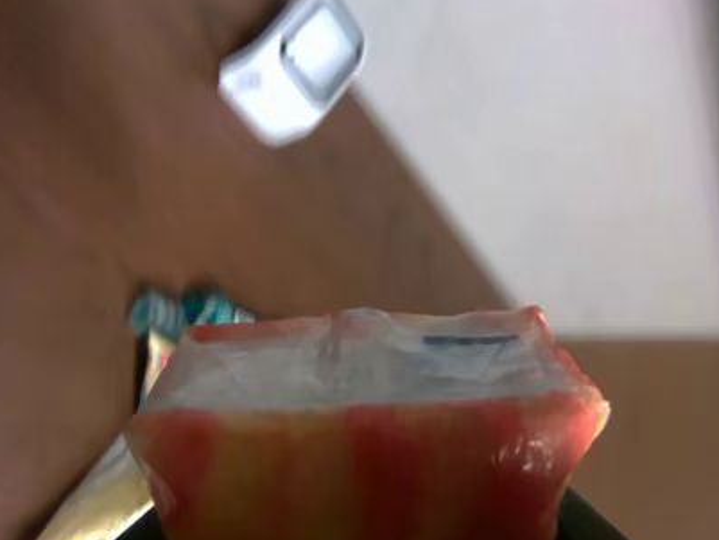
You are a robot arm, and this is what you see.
Of point (605, 323) and point (40, 228), which sits deeper in the scene? Tell me briefly.

Point (605, 323) is the more distant one.

Of point (434, 513) and point (83, 250), which sits deeper in the scene? Tell me briefly.

Point (83, 250) is the more distant one.

Of point (522, 418) and point (196, 174), which sits deeper in the scene? Tell me briefly.

Point (196, 174) is the more distant one.

How far away does the packet at (366, 449) sit from the point where this was shot? Tell me briefly.

Depth: 62 mm.

How far away does point (201, 478) sit from the point where this was shot? Tell me briefly.

64 mm, roughly.

